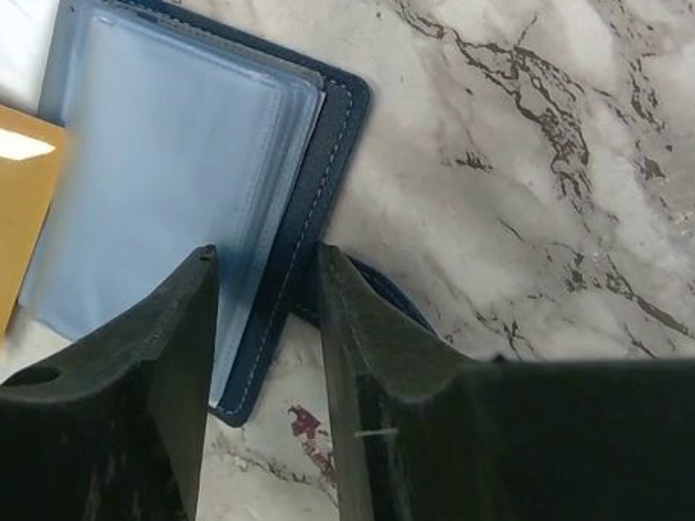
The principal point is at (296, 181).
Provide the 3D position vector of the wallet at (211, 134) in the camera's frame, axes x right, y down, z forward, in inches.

[-0.8, -0.4, 5.8]

